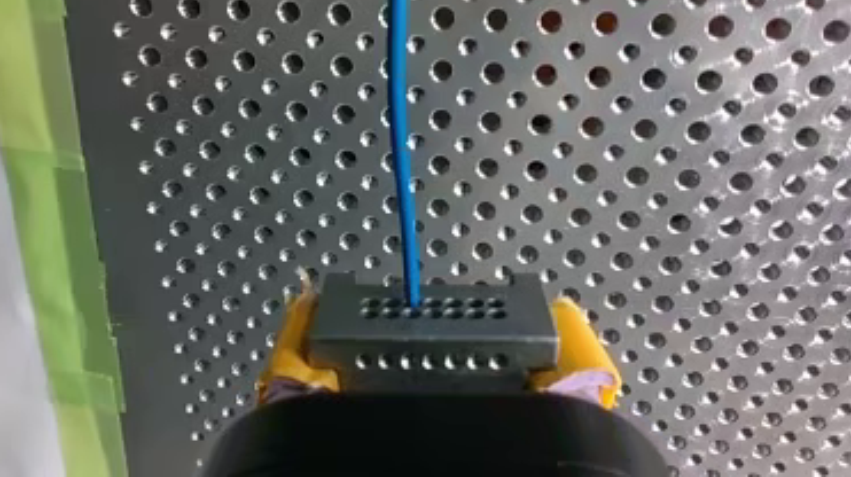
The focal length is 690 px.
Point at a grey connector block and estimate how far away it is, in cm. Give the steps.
Position in the image: (462, 345)
Endpoints: (310, 331), (556, 334)
Span in pixels = √((556 − 310)² + (334 − 331)²) = 246 px
Real span ≈ 4.1 cm
Depth = focal length × real span ÷ span in pixels = 690 × 4.1 ÷ 246 = 11.5 cm
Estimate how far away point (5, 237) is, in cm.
33.8
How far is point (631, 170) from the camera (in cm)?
28.3
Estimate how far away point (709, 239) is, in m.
0.290
